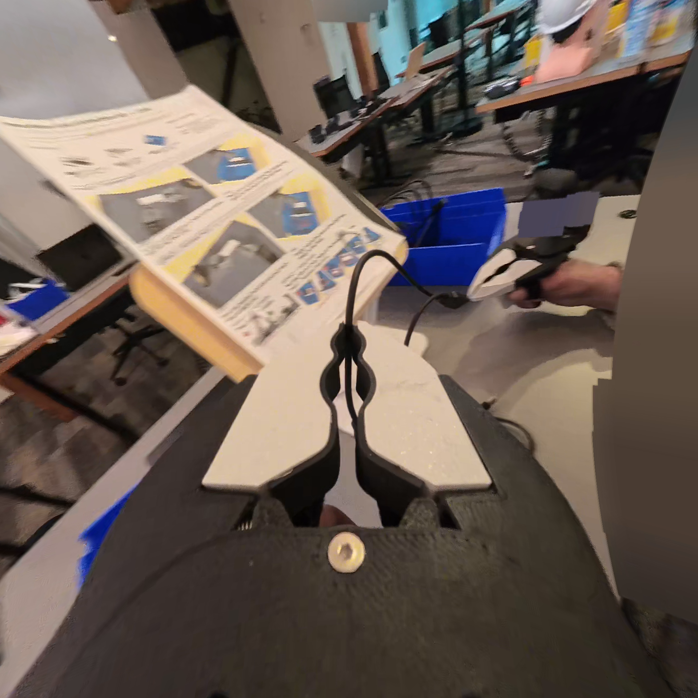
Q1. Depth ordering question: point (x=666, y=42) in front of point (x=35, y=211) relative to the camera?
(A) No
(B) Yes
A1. B

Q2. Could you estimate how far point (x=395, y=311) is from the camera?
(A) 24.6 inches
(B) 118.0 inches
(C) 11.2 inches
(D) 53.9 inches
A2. A

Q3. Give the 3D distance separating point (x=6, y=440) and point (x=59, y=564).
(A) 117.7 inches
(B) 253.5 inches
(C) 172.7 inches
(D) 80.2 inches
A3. A

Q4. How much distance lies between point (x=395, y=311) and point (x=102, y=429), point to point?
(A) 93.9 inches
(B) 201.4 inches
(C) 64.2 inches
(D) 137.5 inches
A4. A

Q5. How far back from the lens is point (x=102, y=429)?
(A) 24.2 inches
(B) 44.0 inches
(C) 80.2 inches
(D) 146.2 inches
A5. C

